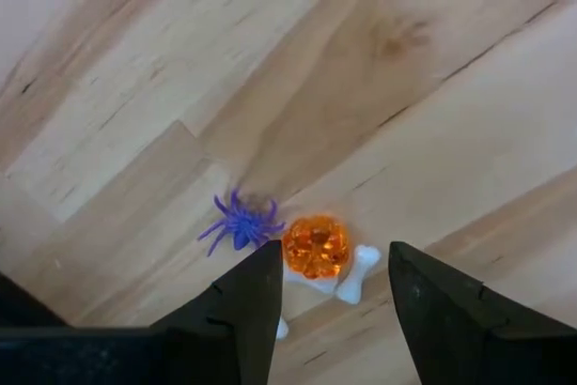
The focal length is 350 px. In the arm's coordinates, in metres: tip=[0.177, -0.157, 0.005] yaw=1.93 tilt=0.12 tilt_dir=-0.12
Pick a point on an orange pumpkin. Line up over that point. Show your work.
Orange pumpkin: pixel (316, 246)
Spot straight below the gripper: (336, 235)
Error right in the image ≈ -0.006 m
Error up in the image ≈ -0.004 m
Image right, in the arm's axes = (cos(yaw), sin(yaw)) = (cos(1.93), sin(1.93)) = (-0.352, 0.936)
Image up, in the arm's axes = (-sin(yaw), cos(yaw)) = (-0.936, -0.352)
Move = error right * image right + error up * image up = -0.006 * (-0.352, 0.936) + (-0.004) * (-0.936, -0.352) = (0.006, -0.004) m
Target = tip + move = (0.177, -0.157) + (0.006, -0.004) = (0.183, -0.161) m
Distance to move = sqrt(0.006^2 + (-0.004)^2) = 0.007 m
Lined up to begin with (within 0.02 m)? 0.007 < 0.02, so yes
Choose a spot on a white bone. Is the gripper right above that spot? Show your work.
White bone: pixel (354, 276)
Spot straight below the gripper: (336, 235)
Error right in the image ≈ 0.008 m
Error up in the image ≈ -0.022 m
Image right, in the arm's axes = (cos(yaw), sin(yaw)) = (cos(1.93), sin(1.93)) = (-0.352, 0.936)
Image up, in the arm's axes = (-sin(yaw), cos(yaw)) = (-0.936, -0.352)
Move = error right * image right + error up * image up = 0.008 * (-0.352, 0.936) + (-0.022) * (-0.936, -0.352) = (0.018, 0.015) m
Target = tip + move = (0.177, -0.157) + (0.018, 0.015) = (0.195, -0.142) m
Distance to move = sqrt(0.018^2 + 0.015^2) = 0.023 m
Lined up (within 0.02 m)? 0.023 >= 0.02, so no
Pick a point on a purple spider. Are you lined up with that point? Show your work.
Purple spider: pixel (240, 224)
Spot straight below the gripper: (336, 235)
Error right in the image ≈ -0.034 m
Error up in the image ≈ 0.000 m
Image right, in the arm's axes = (cos(yaw), sin(yaw)) = (cos(1.93), sin(1.93)) = (-0.352, 0.936)
Image up, in the arm's axes = (-sin(yaw), cos(yaw)) = (-0.936, -0.352)
Move = error right * image right + error up * image up = -0.034 * (-0.352, 0.936) + 0.000 * (-0.936, -0.352) = (0.012, -0.032) m
Target = tip + move = (0.177, -0.157) + (0.012, -0.032) = (0.189, -0.189) m
Distance to move = sqrt(0.012^2 + (-0.032)^2) = 0.034 m
Lined up (within 0.02 m)? 0.034 >= 0.02, so no
